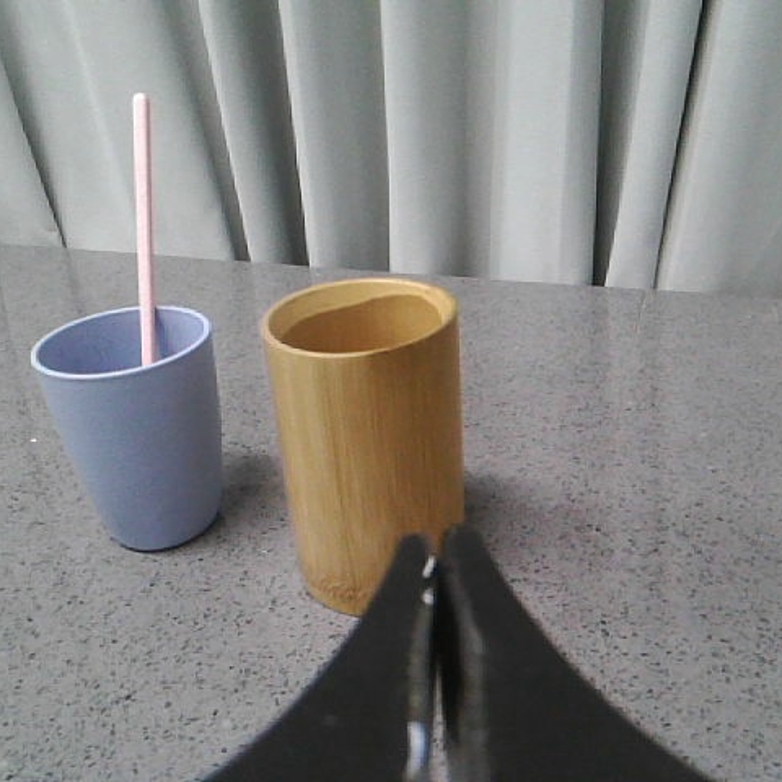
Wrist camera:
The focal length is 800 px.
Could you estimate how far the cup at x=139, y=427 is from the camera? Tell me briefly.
The depth of the cup at x=139, y=427 is 0.353 m.
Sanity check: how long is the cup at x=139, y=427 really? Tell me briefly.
The longest side of the cup at x=139, y=427 is approximately 0.119 m.
